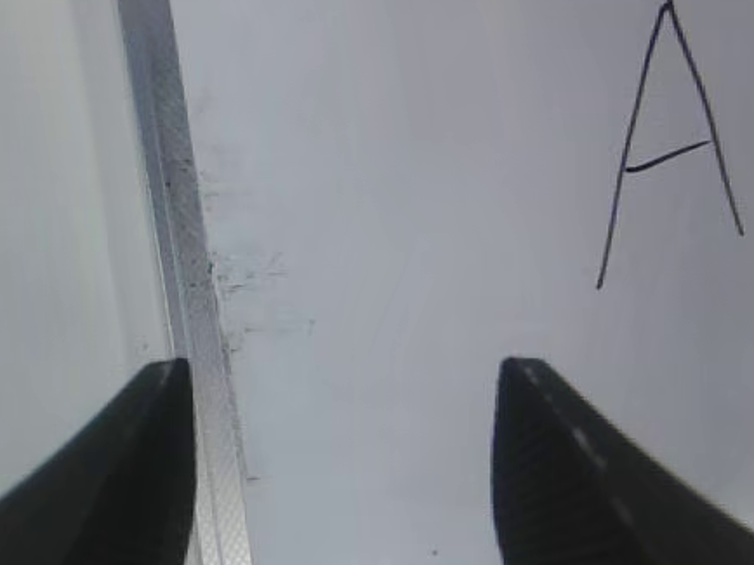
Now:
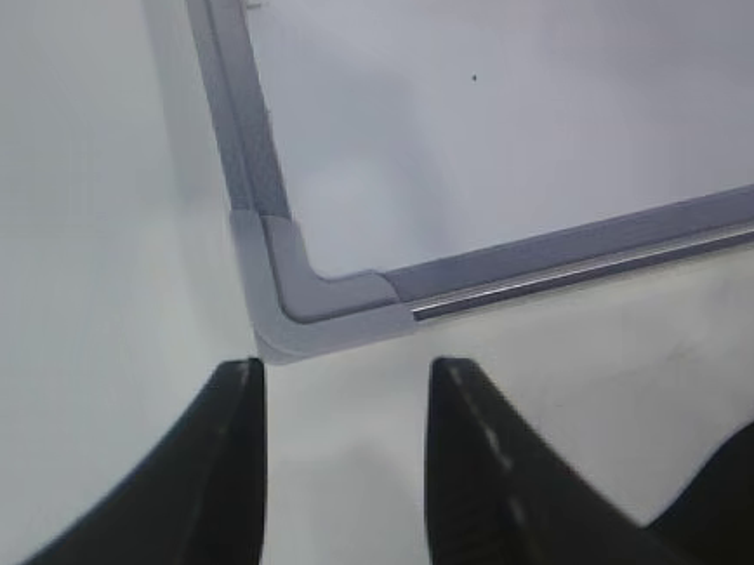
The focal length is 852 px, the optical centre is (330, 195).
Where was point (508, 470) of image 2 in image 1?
on the gripper
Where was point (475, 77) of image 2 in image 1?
[435, 549]
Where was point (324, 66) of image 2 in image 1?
[310, 539]
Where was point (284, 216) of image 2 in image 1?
out of view
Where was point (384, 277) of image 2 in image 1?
out of view
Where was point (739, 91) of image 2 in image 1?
out of view
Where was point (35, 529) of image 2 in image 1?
out of view
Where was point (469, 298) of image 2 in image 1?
out of view
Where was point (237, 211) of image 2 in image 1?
out of view
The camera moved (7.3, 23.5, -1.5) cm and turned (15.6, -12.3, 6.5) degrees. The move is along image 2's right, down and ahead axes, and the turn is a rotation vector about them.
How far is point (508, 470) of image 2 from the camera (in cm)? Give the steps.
In image 1: it moves with the camera, so can't triangulate
Depth ≈ 8.7 cm
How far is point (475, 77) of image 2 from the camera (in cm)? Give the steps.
In image 1: (435, 549)
Lens distortion: small
Without the rotation = (435, 549) rotated by (-15.6, 12.3, -6.5) degrees = (733, 870)
Parallax in y = 870 - 77 = 793 px
Pixels from centre = 870 - 195 = 675 px
Depth = (focal length * move down - pixels from centre * move ahead) / parallax = (852 * 23.5 - 675 * (-1.5)) / 793 = (20022 - (-1012.5)) / 793 = 21034.5 / 793 = 26.5 cm
